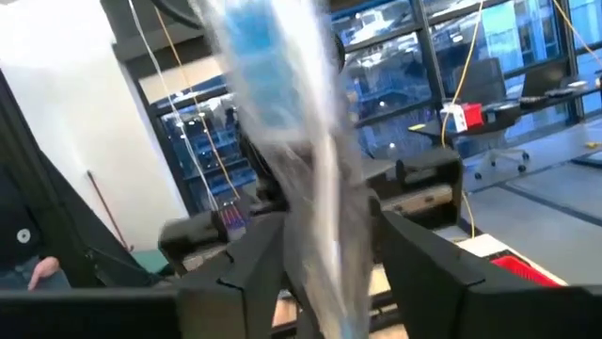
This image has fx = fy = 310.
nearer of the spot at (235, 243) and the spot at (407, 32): spot at (235, 243)
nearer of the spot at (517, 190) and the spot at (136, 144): spot at (517, 190)
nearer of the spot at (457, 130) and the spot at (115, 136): spot at (457, 130)
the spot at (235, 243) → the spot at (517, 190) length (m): 3.20
